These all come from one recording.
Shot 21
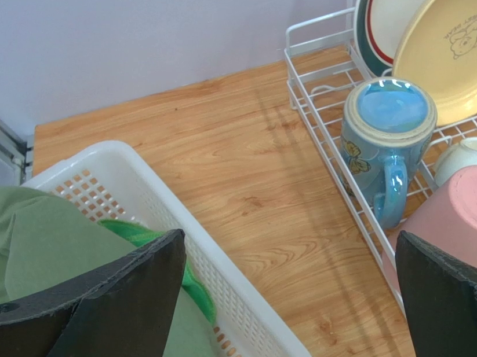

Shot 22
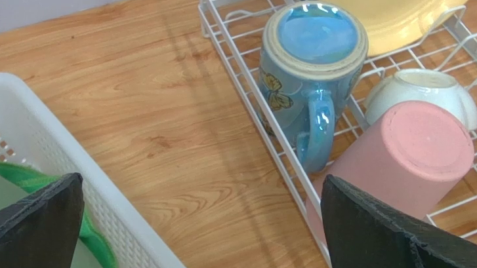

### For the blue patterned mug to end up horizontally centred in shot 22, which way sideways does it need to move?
left

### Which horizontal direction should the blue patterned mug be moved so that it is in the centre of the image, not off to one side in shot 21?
left

